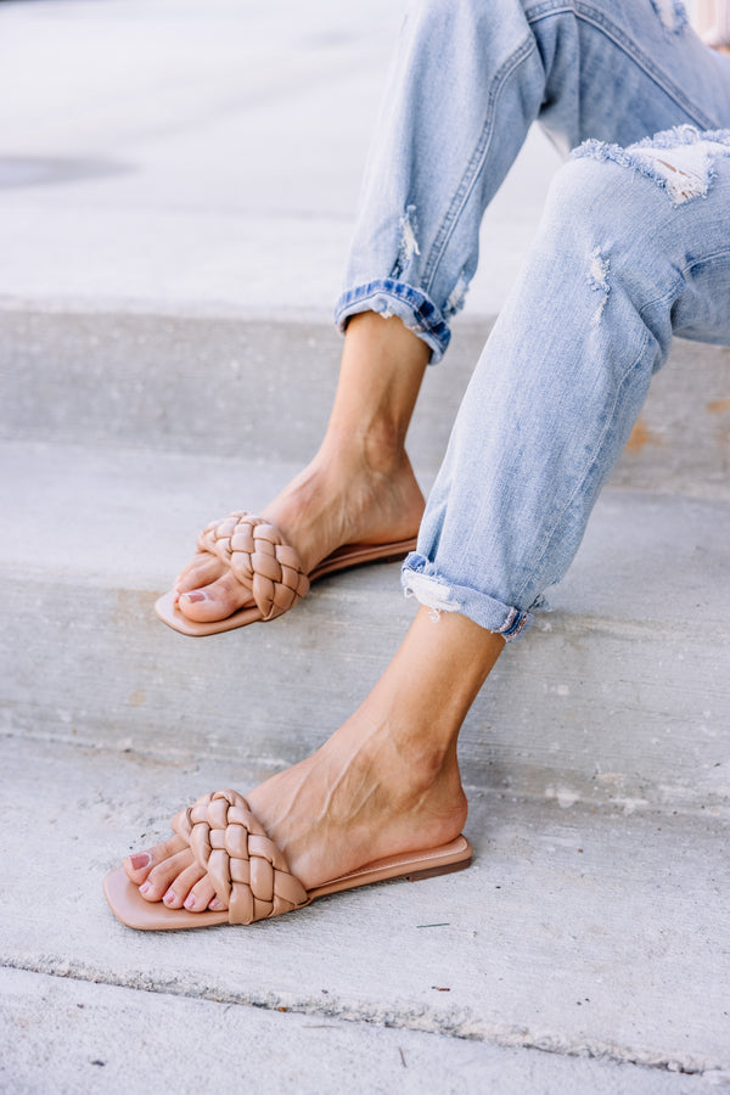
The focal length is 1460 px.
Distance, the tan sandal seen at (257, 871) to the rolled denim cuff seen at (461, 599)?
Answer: 0.244 m
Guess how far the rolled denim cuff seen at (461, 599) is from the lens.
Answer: 1.002 m
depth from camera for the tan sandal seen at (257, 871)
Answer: 1.036 m
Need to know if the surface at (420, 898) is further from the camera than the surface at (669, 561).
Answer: No
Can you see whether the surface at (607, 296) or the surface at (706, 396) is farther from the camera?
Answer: The surface at (706, 396)
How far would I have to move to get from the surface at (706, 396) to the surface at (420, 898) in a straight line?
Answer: 0.585 m
